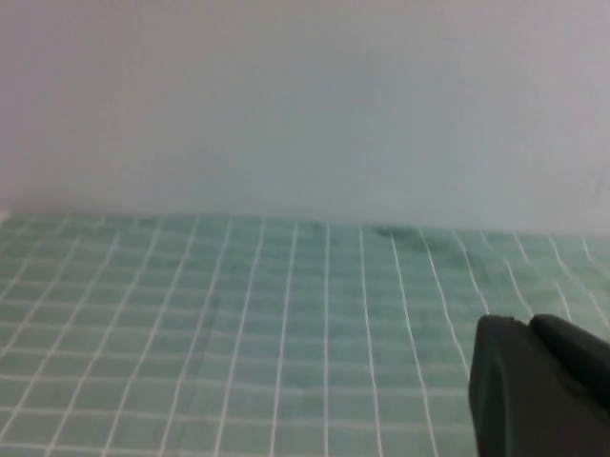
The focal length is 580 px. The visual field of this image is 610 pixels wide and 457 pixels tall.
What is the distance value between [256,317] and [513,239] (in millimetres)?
397

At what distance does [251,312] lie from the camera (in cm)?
67.7

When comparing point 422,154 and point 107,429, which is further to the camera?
point 422,154

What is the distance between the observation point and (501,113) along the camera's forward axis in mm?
750

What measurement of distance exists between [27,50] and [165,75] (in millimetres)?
181

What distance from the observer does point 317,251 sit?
79.6cm

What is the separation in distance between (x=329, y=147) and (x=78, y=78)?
1.131ft

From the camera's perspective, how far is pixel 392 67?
28.60 inches

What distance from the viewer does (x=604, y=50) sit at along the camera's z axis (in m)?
0.70

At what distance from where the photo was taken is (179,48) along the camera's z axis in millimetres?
737

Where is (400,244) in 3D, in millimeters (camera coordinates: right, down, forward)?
(145, 11, 818)

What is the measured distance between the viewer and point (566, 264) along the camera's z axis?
768 mm

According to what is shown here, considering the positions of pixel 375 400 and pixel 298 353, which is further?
pixel 298 353

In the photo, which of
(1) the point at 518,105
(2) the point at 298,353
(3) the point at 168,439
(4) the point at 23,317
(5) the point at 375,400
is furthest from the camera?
(1) the point at 518,105

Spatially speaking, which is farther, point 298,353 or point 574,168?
point 574,168

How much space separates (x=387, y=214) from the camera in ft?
2.78

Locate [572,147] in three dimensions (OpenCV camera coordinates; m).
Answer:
(0.361, -0.118, 0.768)

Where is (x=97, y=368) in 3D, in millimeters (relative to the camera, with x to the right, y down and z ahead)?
(-205, 136, 593)

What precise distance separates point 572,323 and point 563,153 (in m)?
0.24

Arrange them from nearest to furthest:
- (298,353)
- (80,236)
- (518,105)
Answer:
1. (298,353)
2. (518,105)
3. (80,236)

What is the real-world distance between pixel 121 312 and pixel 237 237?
211 mm

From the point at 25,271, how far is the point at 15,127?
21.5 centimetres

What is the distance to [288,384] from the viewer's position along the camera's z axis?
22.72 inches
